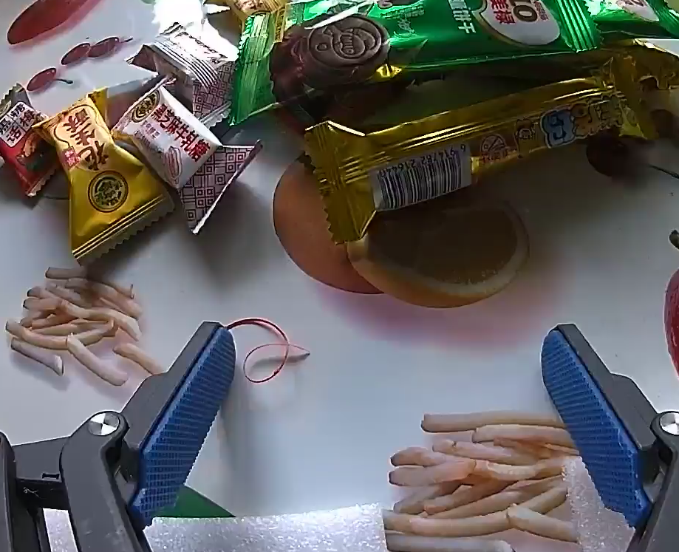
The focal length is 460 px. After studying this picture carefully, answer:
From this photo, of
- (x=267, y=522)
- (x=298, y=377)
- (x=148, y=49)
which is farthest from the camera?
(x=148, y=49)

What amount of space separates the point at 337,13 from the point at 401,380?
0.397 feet

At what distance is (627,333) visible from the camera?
0.115m

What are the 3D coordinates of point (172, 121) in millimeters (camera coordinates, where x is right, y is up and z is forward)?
(-58, 50, 140)

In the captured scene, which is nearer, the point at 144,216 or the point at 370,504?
the point at 370,504

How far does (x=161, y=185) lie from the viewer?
0.143m

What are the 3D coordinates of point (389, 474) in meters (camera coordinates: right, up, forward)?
(0.012, -0.051, 0.108)

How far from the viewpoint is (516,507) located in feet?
0.326

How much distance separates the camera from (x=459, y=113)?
12.3 centimetres

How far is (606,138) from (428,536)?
5.90 inches

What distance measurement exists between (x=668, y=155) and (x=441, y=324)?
0.387 feet

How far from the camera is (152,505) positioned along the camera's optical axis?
0.233 feet

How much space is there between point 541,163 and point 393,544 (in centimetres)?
12.9

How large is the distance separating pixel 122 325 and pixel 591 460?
5.20 inches

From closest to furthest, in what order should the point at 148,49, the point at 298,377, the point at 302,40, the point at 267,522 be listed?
the point at 267,522 < the point at 298,377 < the point at 302,40 < the point at 148,49

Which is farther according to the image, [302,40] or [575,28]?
[302,40]

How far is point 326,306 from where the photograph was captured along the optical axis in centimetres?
12.9

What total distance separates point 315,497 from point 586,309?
9.2 centimetres

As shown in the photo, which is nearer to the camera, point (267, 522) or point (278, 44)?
point (267, 522)

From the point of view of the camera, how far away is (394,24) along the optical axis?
128mm

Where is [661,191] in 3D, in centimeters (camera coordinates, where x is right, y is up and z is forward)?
(11.8, 2.8, 13.5)

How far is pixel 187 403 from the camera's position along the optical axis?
0.092 m

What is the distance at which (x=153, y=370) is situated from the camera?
12.4 cm
